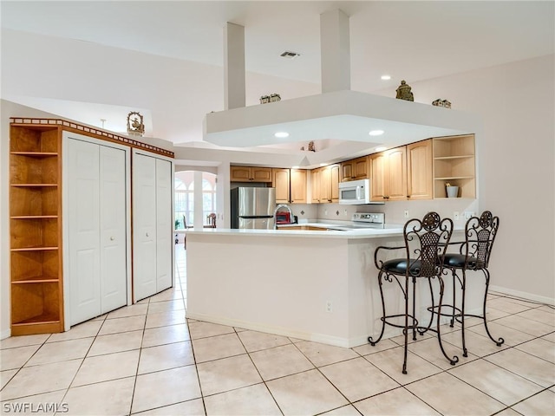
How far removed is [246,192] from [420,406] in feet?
14.1

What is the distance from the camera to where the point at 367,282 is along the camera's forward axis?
2611mm

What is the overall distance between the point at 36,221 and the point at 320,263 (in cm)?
287

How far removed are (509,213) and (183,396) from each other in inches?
165

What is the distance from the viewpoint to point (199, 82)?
4.64m

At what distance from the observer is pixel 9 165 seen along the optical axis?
8.99 feet

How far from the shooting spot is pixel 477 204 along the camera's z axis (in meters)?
3.46

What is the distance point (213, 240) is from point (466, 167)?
314cm

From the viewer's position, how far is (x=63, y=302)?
9.43 ft

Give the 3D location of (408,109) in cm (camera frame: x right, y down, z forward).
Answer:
(118, -88, 262)

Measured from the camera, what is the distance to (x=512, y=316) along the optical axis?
10.3ft

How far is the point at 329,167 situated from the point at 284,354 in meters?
4.19

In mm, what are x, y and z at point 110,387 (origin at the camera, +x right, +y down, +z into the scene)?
(-1121, 1209, 1962)

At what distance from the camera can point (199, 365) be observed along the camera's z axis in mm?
2238

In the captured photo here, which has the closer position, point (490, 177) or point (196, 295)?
point (196, 295)

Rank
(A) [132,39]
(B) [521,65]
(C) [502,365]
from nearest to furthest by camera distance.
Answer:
1. (C) [502,365]
2. (A) [132,39]
3. (B) [521,65]

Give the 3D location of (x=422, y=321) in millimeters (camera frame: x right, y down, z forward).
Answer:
(1457, 1135, 2930)

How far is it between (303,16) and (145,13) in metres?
1.33

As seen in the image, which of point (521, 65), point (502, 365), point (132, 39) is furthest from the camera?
point (521, 65)

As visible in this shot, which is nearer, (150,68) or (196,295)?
(196,295)

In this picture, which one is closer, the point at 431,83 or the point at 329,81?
the point at 329,81

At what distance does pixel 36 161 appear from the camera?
2.95 metres

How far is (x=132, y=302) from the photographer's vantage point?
12.0ft
